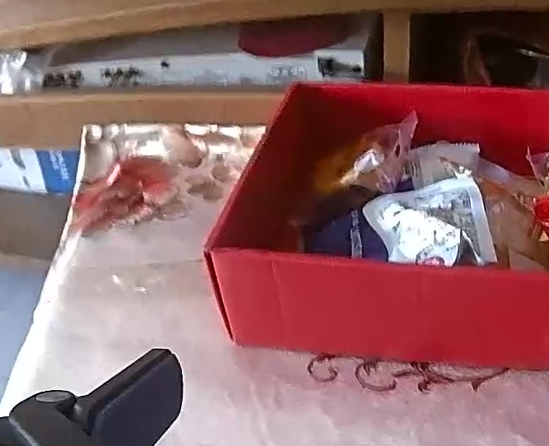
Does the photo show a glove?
No.
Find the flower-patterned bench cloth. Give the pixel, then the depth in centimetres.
[342, 440], 28.2 cm
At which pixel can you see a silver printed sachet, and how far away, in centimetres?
[433, 226], 30.0 cm
